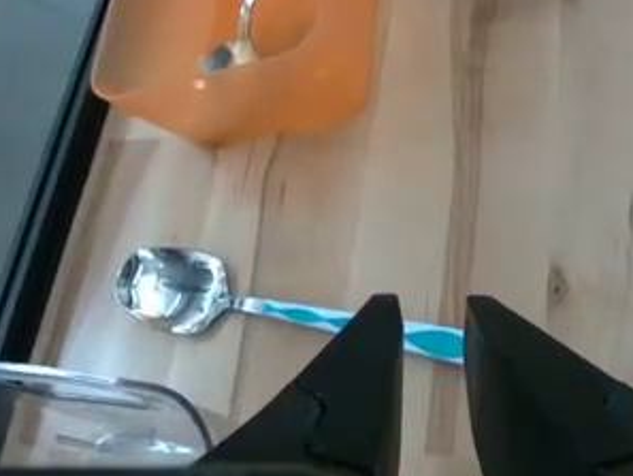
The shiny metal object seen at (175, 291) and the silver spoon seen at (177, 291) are 0.1 centimeters apart.
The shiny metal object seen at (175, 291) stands 2.5 centimeters high.
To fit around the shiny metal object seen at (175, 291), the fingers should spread 3.8 centimeters.
